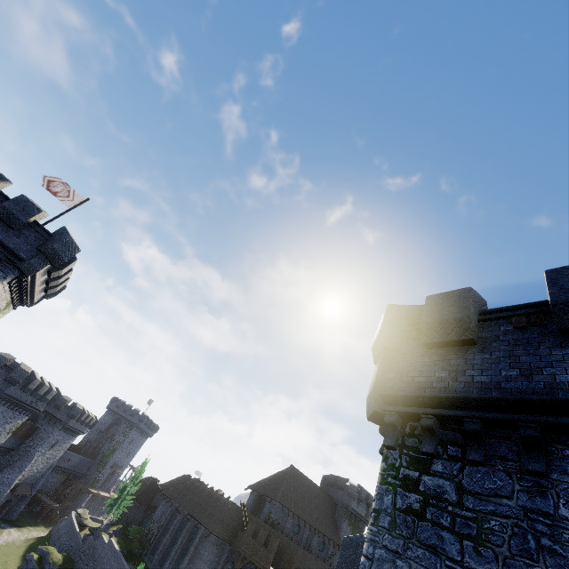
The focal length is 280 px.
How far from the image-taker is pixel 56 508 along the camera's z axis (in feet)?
173

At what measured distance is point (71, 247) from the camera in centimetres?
1823

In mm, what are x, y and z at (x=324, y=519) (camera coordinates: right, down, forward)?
(6314, 36705, 44406)

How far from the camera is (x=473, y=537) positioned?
5.31 metres

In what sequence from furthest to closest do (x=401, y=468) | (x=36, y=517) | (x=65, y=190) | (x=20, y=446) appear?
(x=36, y=517) > (x=20, y=446) > (x=65, y=190) > (x=401, y=468)

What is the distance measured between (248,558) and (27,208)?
35530 mm

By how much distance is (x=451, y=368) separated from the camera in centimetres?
752

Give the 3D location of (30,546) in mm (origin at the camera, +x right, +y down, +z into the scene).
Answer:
(-36412, 37560, 40812)

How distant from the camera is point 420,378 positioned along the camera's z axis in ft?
26.0

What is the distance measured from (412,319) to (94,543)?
49.5 m

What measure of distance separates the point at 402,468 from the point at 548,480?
278cm

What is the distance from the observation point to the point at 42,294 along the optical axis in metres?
23.9

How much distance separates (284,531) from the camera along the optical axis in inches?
1522

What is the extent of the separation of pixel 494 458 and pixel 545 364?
2298 mm

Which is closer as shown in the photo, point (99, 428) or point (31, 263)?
point (31, 263)

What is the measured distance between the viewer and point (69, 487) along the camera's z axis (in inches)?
2247

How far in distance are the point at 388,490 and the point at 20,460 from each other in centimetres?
6080

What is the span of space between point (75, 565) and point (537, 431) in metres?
51.8

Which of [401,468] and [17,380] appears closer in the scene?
[401,468]

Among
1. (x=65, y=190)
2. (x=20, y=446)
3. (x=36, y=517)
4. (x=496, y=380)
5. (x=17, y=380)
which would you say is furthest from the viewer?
(x=36, y=517)

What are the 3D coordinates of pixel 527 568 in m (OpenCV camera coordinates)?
(3.97, 4.64, 4.64)

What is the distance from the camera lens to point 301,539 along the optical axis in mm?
40219

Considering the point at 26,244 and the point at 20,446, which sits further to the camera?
the point at 20,446
